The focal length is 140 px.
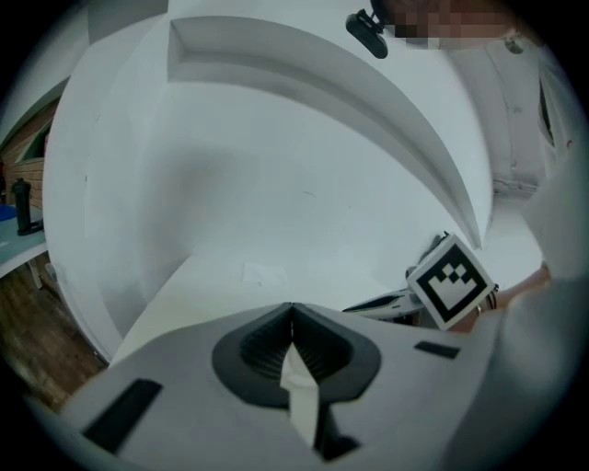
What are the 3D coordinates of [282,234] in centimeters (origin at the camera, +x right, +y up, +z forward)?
(-4.1, 0.7, 45.3)

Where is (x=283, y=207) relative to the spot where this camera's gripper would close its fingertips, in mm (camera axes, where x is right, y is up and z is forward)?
(-41, 145, 319)

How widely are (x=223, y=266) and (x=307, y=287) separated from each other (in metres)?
0.270

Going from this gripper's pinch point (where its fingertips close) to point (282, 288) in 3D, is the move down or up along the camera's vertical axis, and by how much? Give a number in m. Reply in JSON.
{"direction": "down", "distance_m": 0.094}

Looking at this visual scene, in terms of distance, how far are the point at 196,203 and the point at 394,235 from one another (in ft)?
2.705

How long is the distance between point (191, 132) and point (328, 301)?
2.056 ft

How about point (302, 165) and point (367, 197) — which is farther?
point (367, 197)

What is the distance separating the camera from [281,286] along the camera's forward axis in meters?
0.383

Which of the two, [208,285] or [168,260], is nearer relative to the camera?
[208,285]

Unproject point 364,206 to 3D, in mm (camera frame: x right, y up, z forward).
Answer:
(277, 118, 505)

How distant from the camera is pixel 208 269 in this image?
361 millimetres

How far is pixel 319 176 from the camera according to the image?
42.7 centimetres

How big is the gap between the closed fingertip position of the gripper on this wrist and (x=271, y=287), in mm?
282

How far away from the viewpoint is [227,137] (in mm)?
324

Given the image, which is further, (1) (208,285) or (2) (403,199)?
(2) (403,199)

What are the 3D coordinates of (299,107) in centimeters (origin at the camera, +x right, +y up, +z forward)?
(1.6, 40.4, 34.0)

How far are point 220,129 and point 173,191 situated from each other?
0.751 ft

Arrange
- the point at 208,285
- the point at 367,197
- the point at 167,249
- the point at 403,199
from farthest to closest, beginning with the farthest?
the point at 403,199 → the point at 367,197 → the point at 167,249 → the point at 208,285

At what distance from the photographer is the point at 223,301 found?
0.883ft

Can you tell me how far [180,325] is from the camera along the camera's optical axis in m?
0.175

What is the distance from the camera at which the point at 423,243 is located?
712 millimetres

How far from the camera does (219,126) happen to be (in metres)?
0.307

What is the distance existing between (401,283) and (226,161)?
1.126 m

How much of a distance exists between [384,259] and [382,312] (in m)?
0.592

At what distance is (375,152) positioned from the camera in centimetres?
44.7

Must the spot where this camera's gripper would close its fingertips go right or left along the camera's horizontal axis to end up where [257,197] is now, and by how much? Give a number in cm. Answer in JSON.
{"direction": "left", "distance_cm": 11.9}

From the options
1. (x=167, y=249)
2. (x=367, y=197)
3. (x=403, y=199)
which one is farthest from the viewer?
(x=403, y=199)
